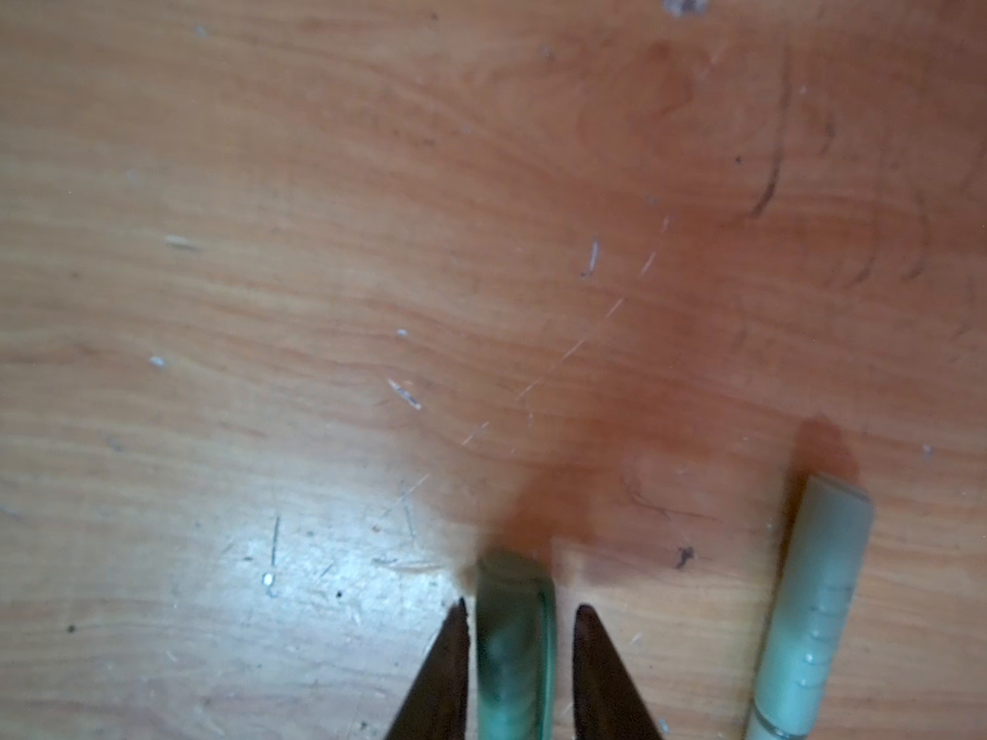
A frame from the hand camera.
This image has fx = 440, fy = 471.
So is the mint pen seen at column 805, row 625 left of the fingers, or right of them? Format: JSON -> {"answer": "right"}
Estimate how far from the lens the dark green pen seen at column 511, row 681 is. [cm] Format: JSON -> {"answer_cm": 9}
